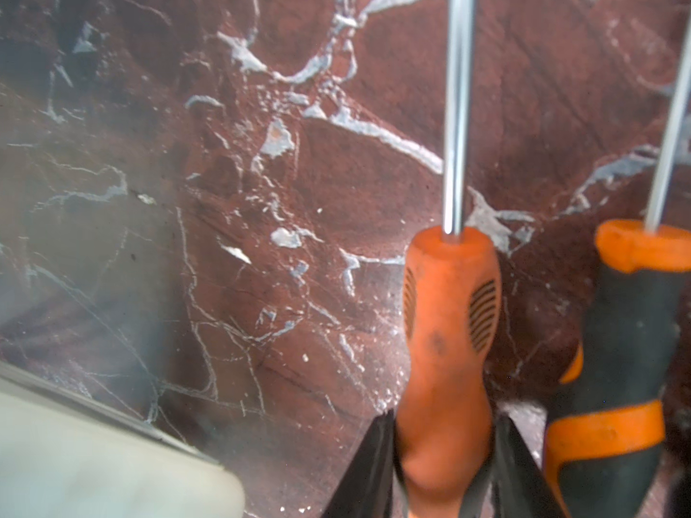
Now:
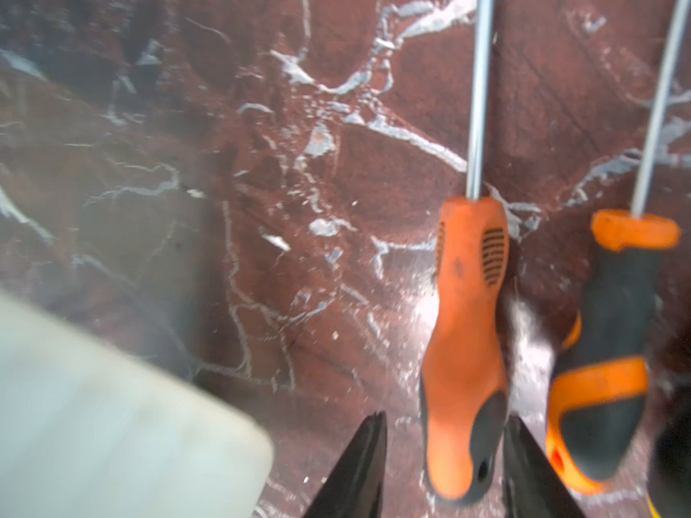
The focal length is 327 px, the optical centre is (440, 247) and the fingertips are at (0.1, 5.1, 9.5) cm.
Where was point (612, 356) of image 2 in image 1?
[621, 400]
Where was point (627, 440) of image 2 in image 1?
[640, 500]
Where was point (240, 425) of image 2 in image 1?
[205, 475]
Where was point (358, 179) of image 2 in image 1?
[323, 183]
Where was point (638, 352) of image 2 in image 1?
[653, 396]
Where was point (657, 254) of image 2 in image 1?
[677, 277]
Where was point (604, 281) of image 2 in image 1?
[612, 309]
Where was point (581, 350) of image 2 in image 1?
[583, 391]
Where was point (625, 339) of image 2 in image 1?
[638, 381]
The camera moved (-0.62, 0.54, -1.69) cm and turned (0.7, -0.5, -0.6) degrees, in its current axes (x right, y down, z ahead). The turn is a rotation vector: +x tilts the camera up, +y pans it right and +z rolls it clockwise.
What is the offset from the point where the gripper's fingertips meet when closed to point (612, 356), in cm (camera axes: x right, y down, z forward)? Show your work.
In image 1: (621, 400)
Lens distortion: small
With the camera's turn undone = (621, 400) rotated by (-0.7, 0.5, 0.6) degrees = (624, 408)
Shift in y = 408 − 356 = 52 px
Pixels from centre = 408 − 247 = 161 px
Depth = (focal length × move down − pixels from centre × move ahead) ÷ shift = (327 × 0.54 − 161 × (-1.69)) ÷ 52 = (176.58 − (-272.09)) ÷ 52 = 448.67 ÷ 52 = 8.6 cm
Right of the camera ≈ 4.5 cm
Down from the camera ≈ 2.7 cm
From the fingertips = (right, down, depth) − fingertips = (4.5, 2.7, 8.6) − (0.1, 5.1, 9.5) = (4.4, -2.4, -0.9) cm
Would the fingertips close on that exact spot? no
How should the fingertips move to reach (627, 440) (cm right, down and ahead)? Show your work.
In image 1: (640, 500)
Lens distortion: small
With the camera's turn undone = (640, 500) rotated by (-0.7, 0.5, 0.6) degrees = (643, 510)
Shift in y = 510 − 440 = 70 px
Pixels from centre = 510 − 247 = 263 px
Depth = (focal length × move down − pixels from centre × move ahead) ÷ shift = (327 × 0.54 − 263 × (-1.69)) ÷ 70 = (176.58 − (-444.47)) ÷ 70 = 621.05 ÷ 70 = 8.9 cm
Right of the camera ≈ 5.1 cm
Down from the camera ≈ 4.9 cm
From the fingertips = (right, down, depth) − fingertips = (5.1, 4.9, 8.9) − (0.1, 5.1, 9.5) = (5.0, -0.2, -0.6) cm
Would the fingertips close on that exact spot? no
